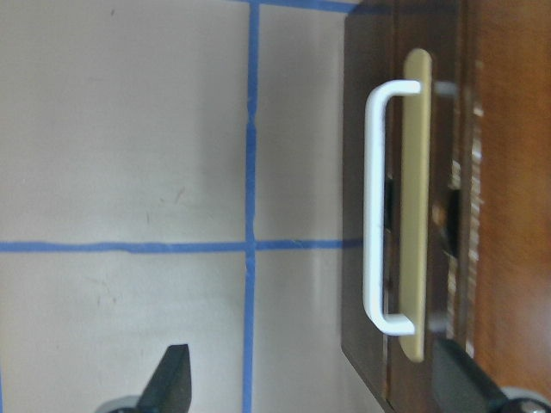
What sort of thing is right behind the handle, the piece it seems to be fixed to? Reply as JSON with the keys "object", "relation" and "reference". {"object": "handle", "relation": "on", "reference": "pale yellowish strip"}
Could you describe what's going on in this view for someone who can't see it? A brown, wooden-looking piece with a white handle on a pale yellowish strip stands at the right side of the view. The rest is mostly a pale surface crossed by blue lines that form a grid. Dark gripper parts poke in at the bottom edge.
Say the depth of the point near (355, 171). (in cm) Estimated at 38.0 cm.
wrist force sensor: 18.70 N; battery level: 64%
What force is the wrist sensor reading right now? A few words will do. 18.70 N
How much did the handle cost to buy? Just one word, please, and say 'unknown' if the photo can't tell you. Unknown
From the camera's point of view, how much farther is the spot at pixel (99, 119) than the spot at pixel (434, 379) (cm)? 21.6 cm behind.
